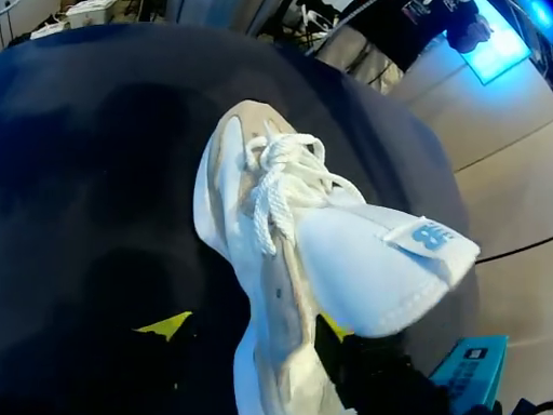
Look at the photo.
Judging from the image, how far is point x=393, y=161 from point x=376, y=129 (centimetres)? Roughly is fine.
About 7 cm.
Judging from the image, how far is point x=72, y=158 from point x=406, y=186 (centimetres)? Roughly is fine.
About 48 cm.
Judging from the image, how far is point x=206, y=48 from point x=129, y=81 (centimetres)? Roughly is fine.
About 13 cm.
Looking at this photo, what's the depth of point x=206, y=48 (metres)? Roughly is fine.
About 0.27 m.
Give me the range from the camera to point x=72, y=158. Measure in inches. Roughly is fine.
About 6 in.
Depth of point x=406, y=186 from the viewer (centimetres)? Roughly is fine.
About 38 cm.
